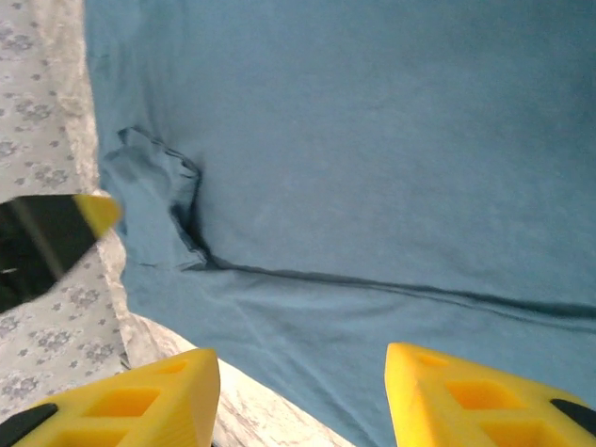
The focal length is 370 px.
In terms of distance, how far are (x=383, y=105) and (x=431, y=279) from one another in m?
0.087

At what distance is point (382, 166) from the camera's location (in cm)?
18.3

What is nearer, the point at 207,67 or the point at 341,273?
the point at 341,273

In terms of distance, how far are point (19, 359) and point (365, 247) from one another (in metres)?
0.699

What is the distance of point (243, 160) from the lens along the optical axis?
0.873ft

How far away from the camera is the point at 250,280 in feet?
0.975

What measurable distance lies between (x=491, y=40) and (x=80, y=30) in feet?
1.628

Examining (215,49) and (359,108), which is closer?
(359,108)

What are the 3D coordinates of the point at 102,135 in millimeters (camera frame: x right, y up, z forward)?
(-258, 116, 481)

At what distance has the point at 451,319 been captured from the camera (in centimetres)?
17.5

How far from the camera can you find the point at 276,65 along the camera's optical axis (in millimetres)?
219

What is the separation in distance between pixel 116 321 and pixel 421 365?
77.1cm

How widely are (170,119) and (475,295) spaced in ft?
0.941

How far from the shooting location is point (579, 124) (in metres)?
0.123

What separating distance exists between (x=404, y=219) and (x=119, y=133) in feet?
1.227

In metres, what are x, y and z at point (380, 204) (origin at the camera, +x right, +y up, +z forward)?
(0.043, 0.010, 0.189)

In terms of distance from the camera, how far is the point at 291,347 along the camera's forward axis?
0.915 ft

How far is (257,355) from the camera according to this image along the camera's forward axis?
0.322m

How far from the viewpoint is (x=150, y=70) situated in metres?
0.339

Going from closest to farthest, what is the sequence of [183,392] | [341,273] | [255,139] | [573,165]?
[183,392], [573,165], [341,273], [255,139]

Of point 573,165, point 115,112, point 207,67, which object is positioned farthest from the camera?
point 115,112

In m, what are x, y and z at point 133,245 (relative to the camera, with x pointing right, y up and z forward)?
(-0.216, -0.028, 0.480)

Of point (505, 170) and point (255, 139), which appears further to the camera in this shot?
point (255, 139)
